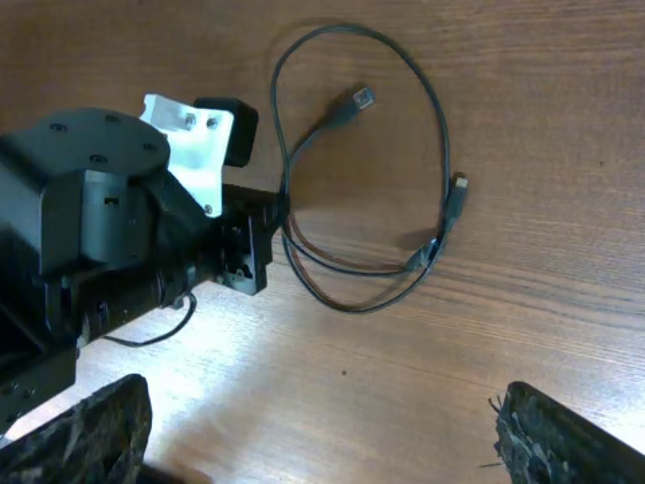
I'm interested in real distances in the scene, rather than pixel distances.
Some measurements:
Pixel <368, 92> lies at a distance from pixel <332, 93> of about 32 millimetres.
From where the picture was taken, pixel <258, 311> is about 440 millimetres away.
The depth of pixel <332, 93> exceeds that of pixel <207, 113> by 79 millimetres.
